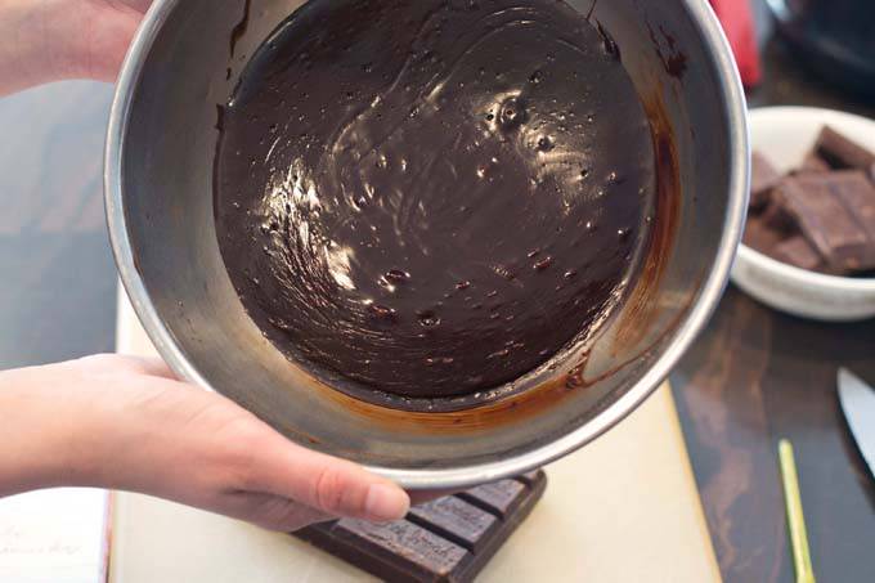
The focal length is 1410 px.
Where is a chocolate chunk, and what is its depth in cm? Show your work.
Position in the image: (826, 220)
Edges: (790, 178), (866, 268)
Apparent span = sqrt((866 - 790)^2 + (268 - 178)^2) = 118 px
Physical span: about 6.0 cm
Depth = focal length * physical span / apparent span = 1410 * 6.0 / 118 = 71.7 cm
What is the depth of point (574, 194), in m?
0.556
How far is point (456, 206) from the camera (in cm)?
55.6
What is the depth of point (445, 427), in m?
0.542
